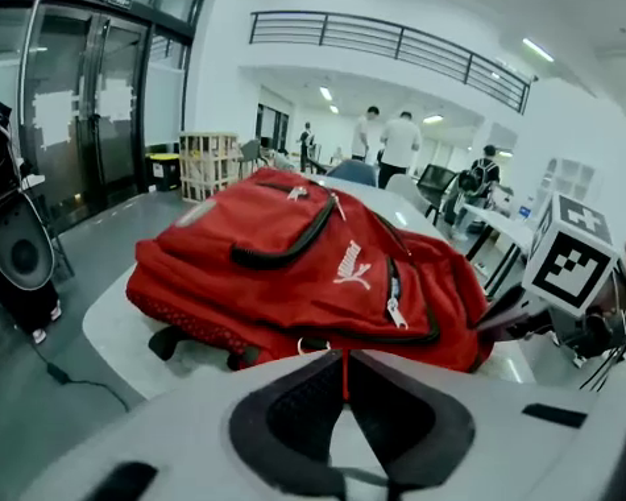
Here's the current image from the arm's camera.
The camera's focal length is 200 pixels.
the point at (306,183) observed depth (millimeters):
301
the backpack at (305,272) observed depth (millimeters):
218
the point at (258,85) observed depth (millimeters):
3741
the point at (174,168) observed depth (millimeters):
2667
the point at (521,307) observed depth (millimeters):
138
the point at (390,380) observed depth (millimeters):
67
